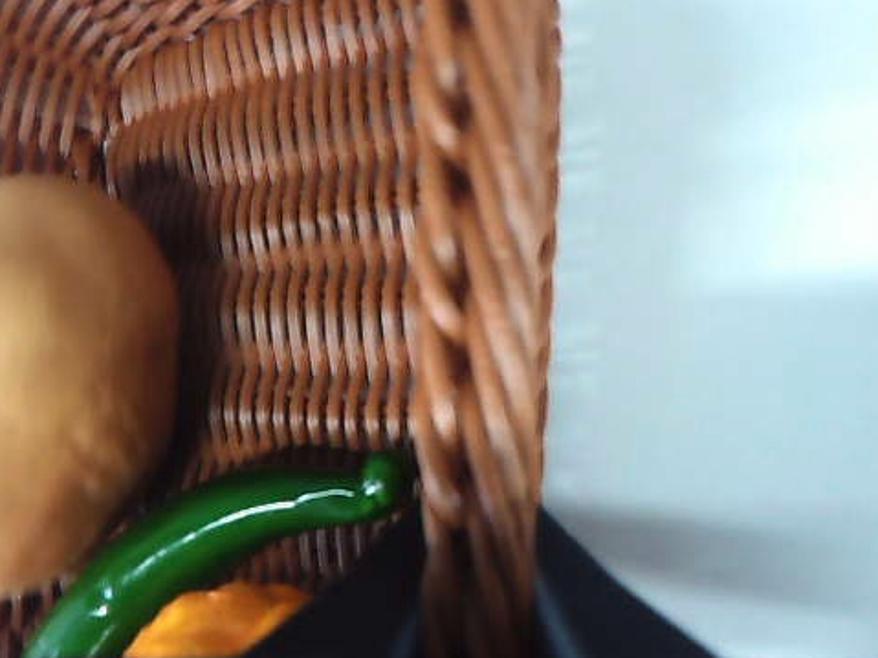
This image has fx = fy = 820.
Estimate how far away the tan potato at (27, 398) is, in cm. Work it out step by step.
Actual size ≈ 8.8 cm
Edge pixels: (27, 175), (27, 592)
Apparent size = 592 − 175 = 417 px
Distance from the camera = focal length × actual size / apparent size = 820 × 8.8 / 417 = 17.3 cm
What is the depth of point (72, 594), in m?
0.161
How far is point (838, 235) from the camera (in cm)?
15.8
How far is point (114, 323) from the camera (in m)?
0.171
